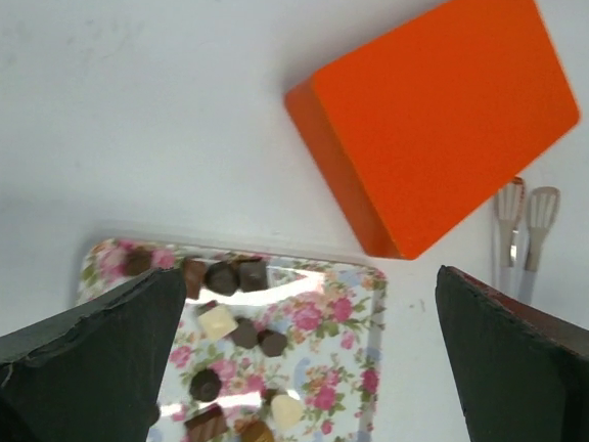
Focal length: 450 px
1. What's the depth of the orange box at (445, 114) in this frame? Reply in plain English.
0.441 metres, roughly.
2. Report the point-to-point distance between the chocolate at (222, 277) and the orange box at (445, 114). Reply in plain English.
Somewhere around 0.271 metres.
3. How far off is the surface at (404, 11) from the surface at (460, 153)? Reply in plain English.
Roughly 0.192 metres in a straight line.
4. I want to know how far the chocolate at (222, 277) is from the camera. Reply in plain English.
Estimated at 0.404 metres.
